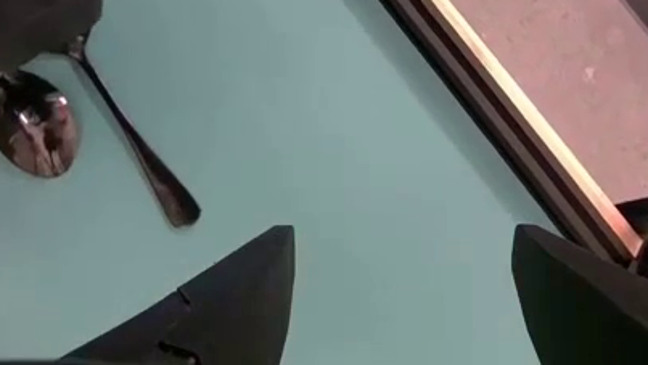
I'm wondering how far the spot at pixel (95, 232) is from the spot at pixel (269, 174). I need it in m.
Straight line: 0.095 m.
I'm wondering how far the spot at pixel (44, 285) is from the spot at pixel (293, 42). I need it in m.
Straight line: 0.189 m.
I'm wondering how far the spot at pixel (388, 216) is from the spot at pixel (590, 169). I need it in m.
Straight line: 1.168 m.
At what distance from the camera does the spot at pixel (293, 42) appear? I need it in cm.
The spot at pixel (293, 42) sits about 32.2 cm away.
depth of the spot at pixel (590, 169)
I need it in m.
1.279 m, roughly.
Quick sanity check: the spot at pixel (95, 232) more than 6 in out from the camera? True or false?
True.
